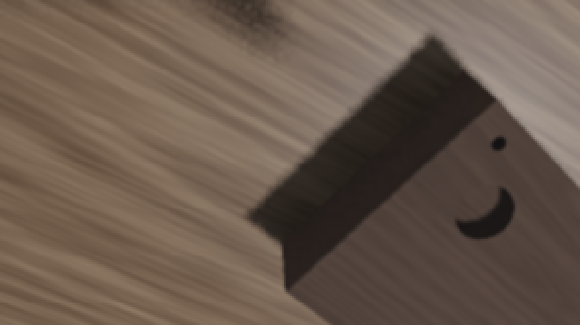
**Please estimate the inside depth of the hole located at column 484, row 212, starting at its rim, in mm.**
8

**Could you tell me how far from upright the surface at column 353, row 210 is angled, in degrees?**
0

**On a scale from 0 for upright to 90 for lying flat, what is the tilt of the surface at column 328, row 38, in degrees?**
90

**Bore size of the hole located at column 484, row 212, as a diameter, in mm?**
22

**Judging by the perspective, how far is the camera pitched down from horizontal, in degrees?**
66

